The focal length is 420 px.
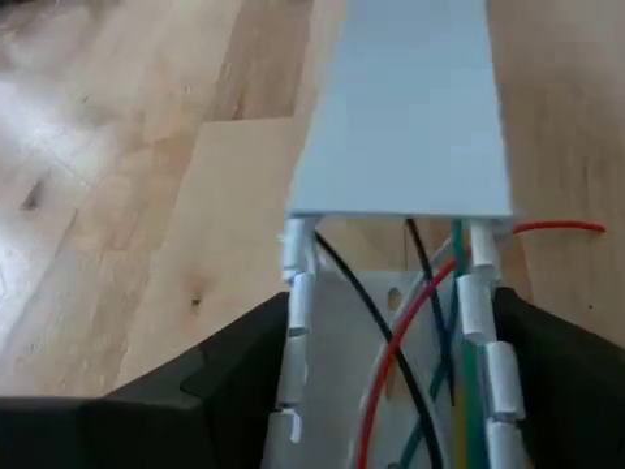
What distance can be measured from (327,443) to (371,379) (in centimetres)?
2.0

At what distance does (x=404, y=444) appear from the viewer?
0.107 metres

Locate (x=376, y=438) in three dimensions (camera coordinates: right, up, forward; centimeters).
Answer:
(1.7, -5.4, 11.0)

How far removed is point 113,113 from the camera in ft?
0.696

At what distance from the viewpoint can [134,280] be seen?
0.513ft

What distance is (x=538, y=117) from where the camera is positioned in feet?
0.507

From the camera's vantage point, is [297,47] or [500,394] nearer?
[500,394]

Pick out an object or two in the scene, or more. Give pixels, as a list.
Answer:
- cover strip [405,106]
- cables [410,313]

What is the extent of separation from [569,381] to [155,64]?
0.762 feet

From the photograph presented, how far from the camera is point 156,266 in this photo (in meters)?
0.158

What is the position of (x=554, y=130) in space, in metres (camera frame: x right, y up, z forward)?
(0.090, 0.039, 0.150)

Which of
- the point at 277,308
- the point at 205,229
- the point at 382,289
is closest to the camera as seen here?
the point at 277,308

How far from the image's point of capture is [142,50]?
238 mm

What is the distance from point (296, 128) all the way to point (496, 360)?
0.421 ft

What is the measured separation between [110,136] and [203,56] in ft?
0.204

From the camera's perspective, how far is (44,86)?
0.784ft

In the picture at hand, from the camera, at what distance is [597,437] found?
63 mm

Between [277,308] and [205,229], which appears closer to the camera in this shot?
[277,308]
